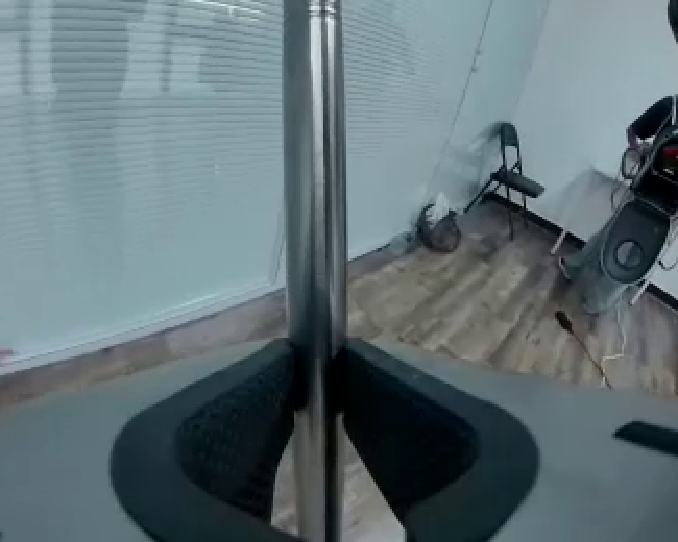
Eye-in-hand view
the pole @ x=311, y=138 ↔ the surface at x=520, y=144 distance:
8.8 feet
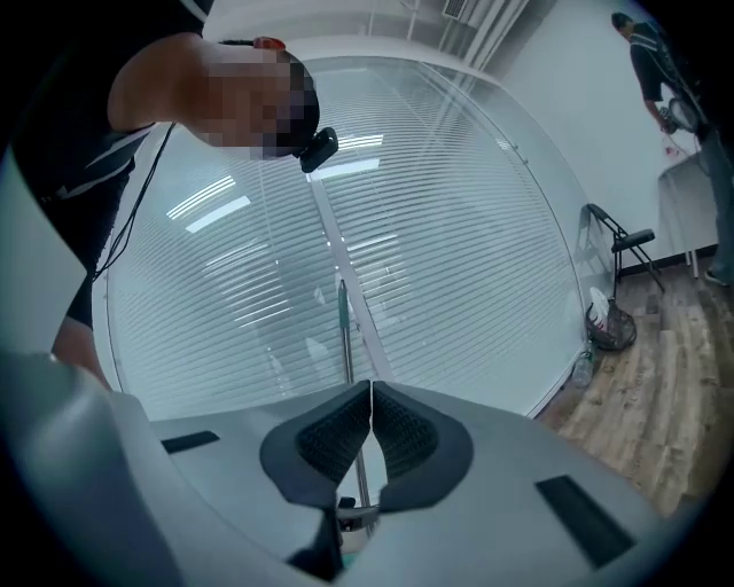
the surface at x=418, y=311 ↔ the pole @ x=345, y=338 distance:
0.6 feet
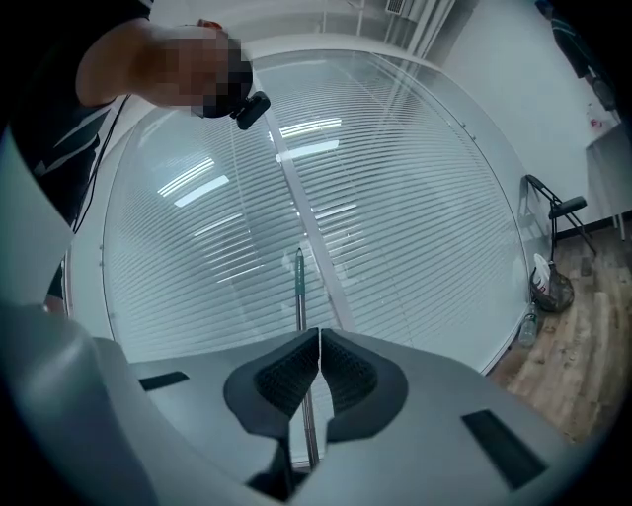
the surface at x=324, y=274 ↔ the surface at x=294, y=220 distance:
0.5 feet
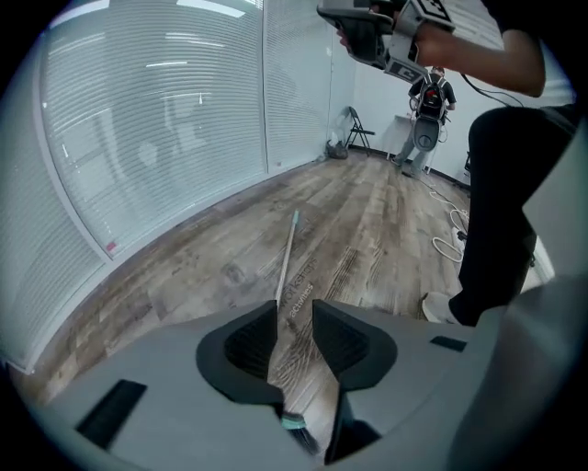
the surface at x=189, y=266 ↔ the handle @ x=286, y=262 distance:
1.1 feet
